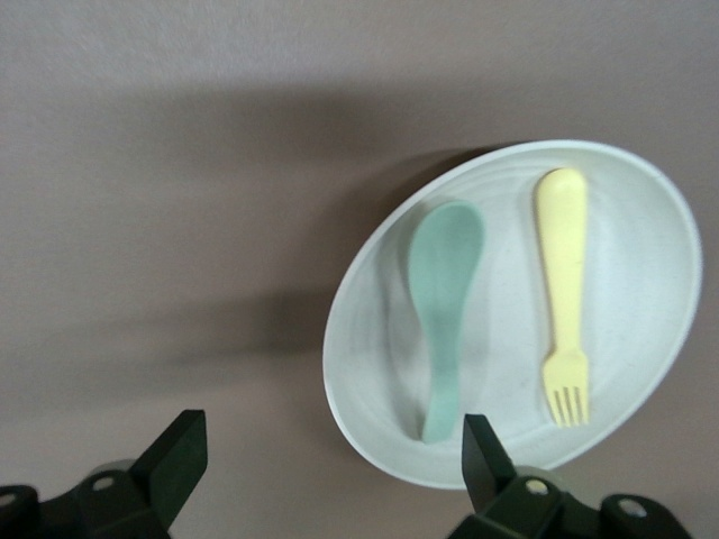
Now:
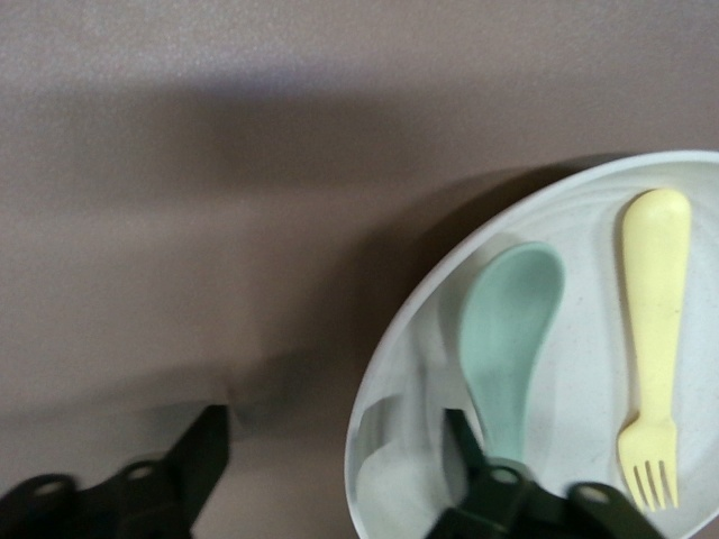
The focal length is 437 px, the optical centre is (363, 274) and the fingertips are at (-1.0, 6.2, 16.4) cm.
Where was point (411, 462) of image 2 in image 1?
[376, 370]
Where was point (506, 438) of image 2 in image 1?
[447, 359]
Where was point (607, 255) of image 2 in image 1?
[528, 218]
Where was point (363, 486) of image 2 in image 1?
[340, 383]
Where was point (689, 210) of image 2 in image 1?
[585, 186]
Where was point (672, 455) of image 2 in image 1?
[584, 382]
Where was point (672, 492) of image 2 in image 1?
[584, 412]
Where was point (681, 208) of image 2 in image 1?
[578, 183]
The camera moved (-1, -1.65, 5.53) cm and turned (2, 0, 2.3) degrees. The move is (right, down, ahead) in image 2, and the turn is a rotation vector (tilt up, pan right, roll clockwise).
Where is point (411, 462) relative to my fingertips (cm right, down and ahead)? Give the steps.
In image 1: (376, 370)
Lens distortion: small
Corrected for the turn = (376, 370) rotated by (-2, 0, -2.3) degrees = (380, 386)
Shift in y = 386 − 462 = -76 px
Pixels from centre = 386 − 274 = 112 px
Depth = (focal length × move down − pixels from centre × move ahead) ÷ shift = (437 × (-1.65) − 112 × 5.53) ÷ (-76) = (-721.05 − 619.36) ÷ (-76) = -1340.41 ÷ (-76) = 17.6 cm
Right of the camera = (x − centre x) × depth ÷ focal length = (411 − 363) × 17.6 ÷ 437 = 1.9 cm
Down from the camera = (y − centre y) × depth ÷ focal length = (462 − 274) × 17.6 ÷ 437 = 7.6 cm
Offset = (right, down, depth) − fingertips = (1.9, 7.6, 17.6) − (-1.0, 6.2, 16.4) = (2.9, 1.4, 1.2) cm
Is that point where the fingertips would close? maybe
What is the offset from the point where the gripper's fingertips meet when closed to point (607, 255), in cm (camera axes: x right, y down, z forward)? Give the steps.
In image 1: (528, 218)
Lens distortion: small
Corrected for the turn = (528, 218) rotated by (-2, 0, -2.3) degrees = (525, 227)
Shift in x = 525 − 607 = -82 px
Pixels from centre = 525 − 363 = 162 px
Depth = (focal length × move right − pixels from centre × move ahead) ÷ shift = (437 × (-1) − 162 × 5.53) ÷ (-82) = (-437 − 895.86) ÷ (-82) = -1332.86 ÷ (-82) = 16.3 cm
Right of the camera = (x − centre x) × depth ÷ focal length = (607 − 363) × 16.3 ÷ 437 = 9.1 cm
Down from the camera = (y − centre y) × depth ÷ focal length = (255 − 274) × 16.3 ÷ 437 = -0.7 cm
Offset = (right, down, depth) − fingertips = (9.1, -0.7, 16.3) − (-1.0, 6.2, 16.4) = (10.1, -6.9, -0.1) cm
Is that point where the fingertips would close? no
